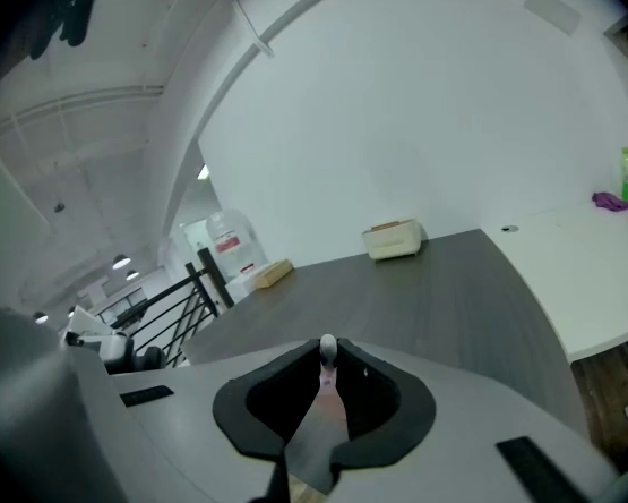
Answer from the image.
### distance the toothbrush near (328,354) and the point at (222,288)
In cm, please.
around 215.1 cm

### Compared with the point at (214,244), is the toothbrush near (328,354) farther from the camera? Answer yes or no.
no

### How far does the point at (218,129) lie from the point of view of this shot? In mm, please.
around 927 mm

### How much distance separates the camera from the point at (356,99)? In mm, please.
around 523 mm

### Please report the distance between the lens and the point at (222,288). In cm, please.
around 189.9 cm

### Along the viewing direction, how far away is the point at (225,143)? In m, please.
around 0.942 m

